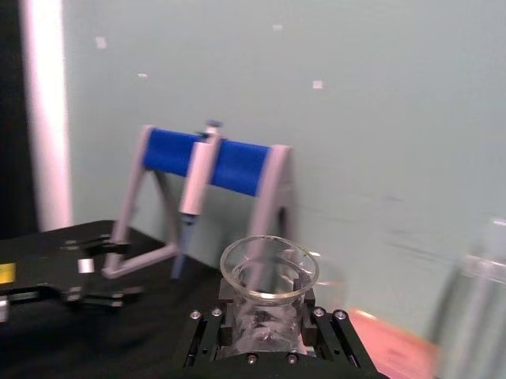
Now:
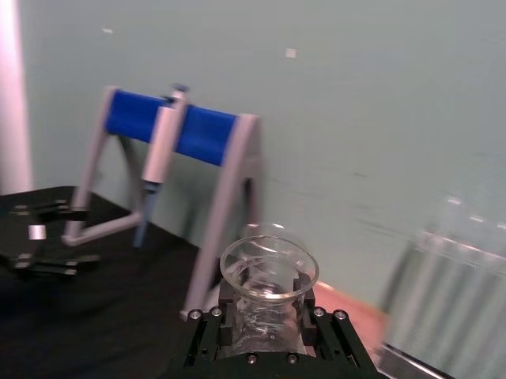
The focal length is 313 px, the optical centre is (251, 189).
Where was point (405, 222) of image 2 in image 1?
[448, 246]
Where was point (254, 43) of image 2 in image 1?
[281, 77]
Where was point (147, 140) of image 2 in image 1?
[183, 174]
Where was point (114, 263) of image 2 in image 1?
[152, 295]
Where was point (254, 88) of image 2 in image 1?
[284, 120]
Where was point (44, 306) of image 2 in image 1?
[89, 338]
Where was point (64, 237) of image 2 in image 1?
[104, 270]
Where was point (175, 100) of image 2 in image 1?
[209, 135]
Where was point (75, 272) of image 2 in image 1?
[121, 303]
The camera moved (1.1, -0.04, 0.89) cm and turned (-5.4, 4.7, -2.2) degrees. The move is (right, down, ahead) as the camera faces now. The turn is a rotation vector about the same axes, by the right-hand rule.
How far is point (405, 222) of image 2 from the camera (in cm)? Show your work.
In image 1: (448, 246)
Lens distortion: small
With the camera's turn undone = (448, 246) rotated by (5.4, -4.7, 2.2) degrees = (410, 221)
Shift in x = 410 - 405 = 5 px, too small to triangulate
Estimated depth ~ 38.9 cm
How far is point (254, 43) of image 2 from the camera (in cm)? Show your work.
In image 1: (281, 77)
Lens distortion: small
With the camera's turn undone = (281, 77) rotated by (5.4, -4.7, 2.2) degrees = (261, 44)
Shift in x = 261 - 254 = 7 px, too small to triangulate
Estimated depth ~ 46.0 cm
